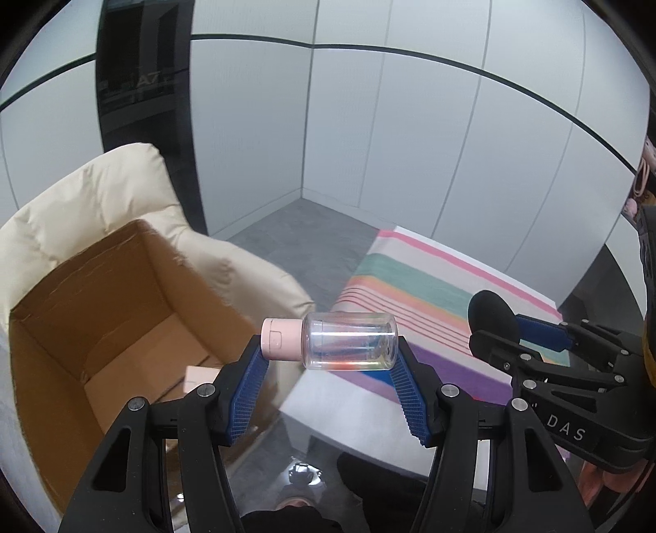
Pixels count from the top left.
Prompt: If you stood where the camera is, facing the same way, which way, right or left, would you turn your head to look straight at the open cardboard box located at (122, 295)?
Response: left

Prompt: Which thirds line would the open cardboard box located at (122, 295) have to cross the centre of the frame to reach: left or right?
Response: right

